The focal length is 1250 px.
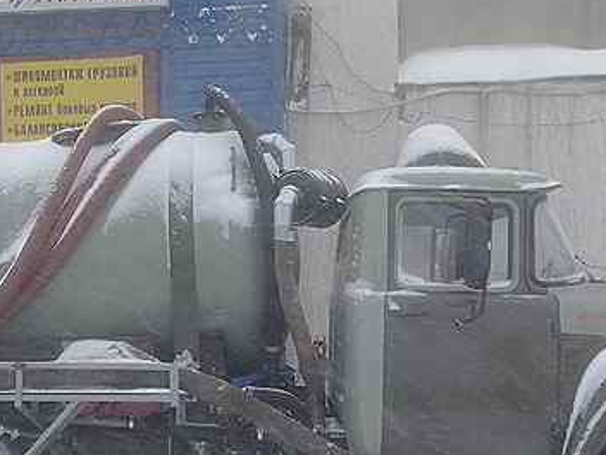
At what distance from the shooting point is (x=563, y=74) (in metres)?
10.9

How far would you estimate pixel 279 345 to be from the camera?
6.39 metres

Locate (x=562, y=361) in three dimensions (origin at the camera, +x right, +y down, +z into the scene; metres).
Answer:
(1.17, 0.61, 5.87)

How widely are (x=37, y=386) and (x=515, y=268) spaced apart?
2.28 meters

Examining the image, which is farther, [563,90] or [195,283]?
[563,90]

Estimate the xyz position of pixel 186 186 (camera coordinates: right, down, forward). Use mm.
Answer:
(-556, -195, 6018)

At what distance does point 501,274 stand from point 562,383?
560 millimetres

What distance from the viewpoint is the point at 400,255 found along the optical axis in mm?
5919

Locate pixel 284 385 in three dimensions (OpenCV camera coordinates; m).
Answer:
(-0.09, 0.81, 6.46)

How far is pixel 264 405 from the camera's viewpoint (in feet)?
19.1

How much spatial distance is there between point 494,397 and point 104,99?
20.1ft

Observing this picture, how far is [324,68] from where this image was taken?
1105 cm

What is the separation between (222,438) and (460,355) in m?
1.25

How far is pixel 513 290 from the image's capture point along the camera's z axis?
5.89 metres

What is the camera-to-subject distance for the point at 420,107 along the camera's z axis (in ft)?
35.8

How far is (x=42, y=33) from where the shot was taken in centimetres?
1104

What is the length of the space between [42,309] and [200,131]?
4.09 ft

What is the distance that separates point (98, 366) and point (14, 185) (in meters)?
1.01

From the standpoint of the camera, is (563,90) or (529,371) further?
(563,90)

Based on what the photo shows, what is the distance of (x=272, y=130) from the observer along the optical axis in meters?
10.8

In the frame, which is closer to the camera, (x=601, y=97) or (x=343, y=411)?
(x=343, y=411)
